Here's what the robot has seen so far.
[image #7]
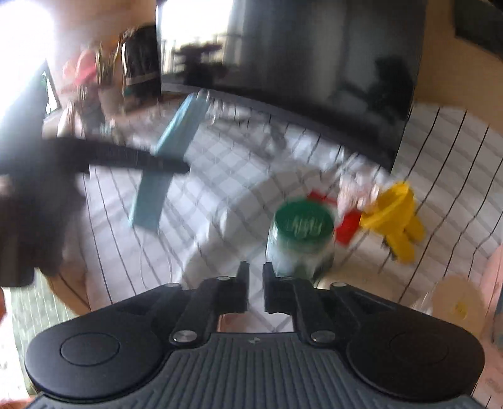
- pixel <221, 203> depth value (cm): 36.8
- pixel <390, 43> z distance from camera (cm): 19.5
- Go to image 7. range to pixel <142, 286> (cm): 29.7
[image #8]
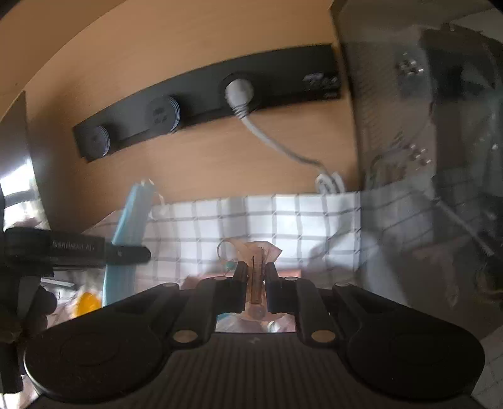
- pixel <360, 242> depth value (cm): 31.8
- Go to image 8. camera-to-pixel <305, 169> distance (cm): 34.3
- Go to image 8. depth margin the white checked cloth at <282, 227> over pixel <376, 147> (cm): 15.4
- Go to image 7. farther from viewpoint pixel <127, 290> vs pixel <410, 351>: pixel <127, 290>
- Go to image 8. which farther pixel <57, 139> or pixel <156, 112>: pixel <57, 139>
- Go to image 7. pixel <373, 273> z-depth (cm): 28.4
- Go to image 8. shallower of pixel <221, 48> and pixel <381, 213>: pixel <381, 213>
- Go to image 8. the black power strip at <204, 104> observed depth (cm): 31.5
